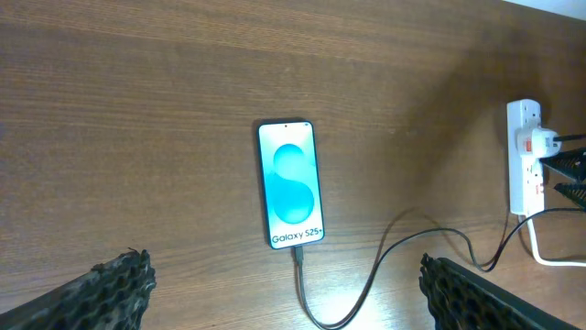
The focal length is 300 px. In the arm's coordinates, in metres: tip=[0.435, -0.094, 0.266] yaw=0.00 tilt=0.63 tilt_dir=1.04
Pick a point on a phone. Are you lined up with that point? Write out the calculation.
Phone: pixel (294, 215)
Spot straight below the gripper: (211, 209)
Error right in the image ≈ 0.103 m
Error up in the image ≈ -0.008 m
Image right, in the arm's axes = (cos(yaw), sin(yaw)) = (cos(0.00), sin(0.00)) = (1.000, 0.000)
Image up, in the arm's axes = (-sin(yaw), cos(yaw)) = (0.000, 1.000)
Move = error right × image right + error up × image up = 0.103 × (1.000, 0.000) + (-0.008) × (0.000, 1.000) = (0.103, -0.008) m
Goal = tip + move = (0.435, -0.094) + (0.103, -0.008) = (0.538, -0.102) m
Distance to move = √(0.103² + (-0.008)²) = 0.103 m
Lined up (within 0.02 m)? 0.103 ≥ 0.02, so no
